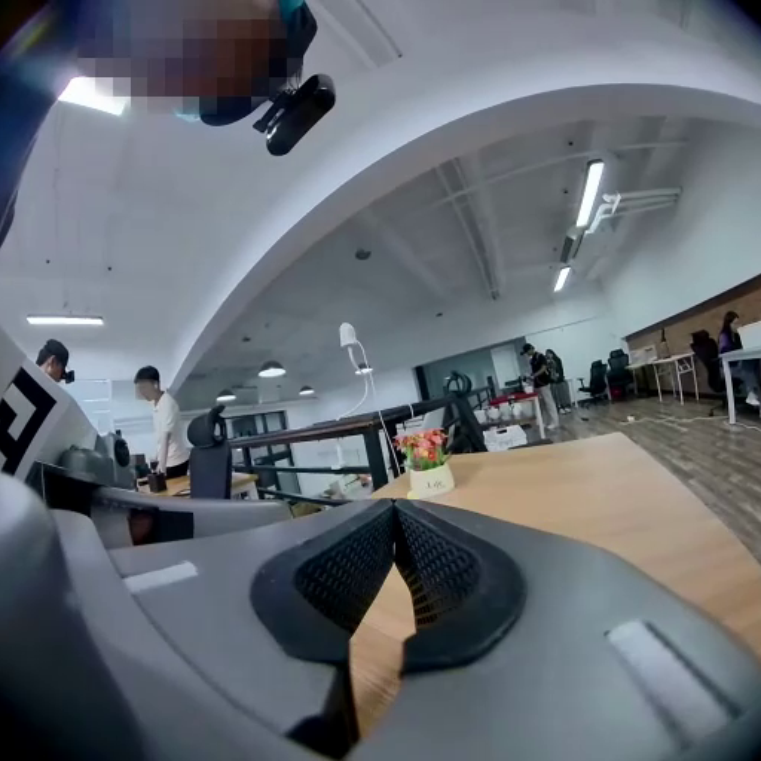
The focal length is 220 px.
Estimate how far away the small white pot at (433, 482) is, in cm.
60.8
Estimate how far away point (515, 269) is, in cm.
426.9
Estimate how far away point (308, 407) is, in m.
4.831
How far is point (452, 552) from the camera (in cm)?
6.2
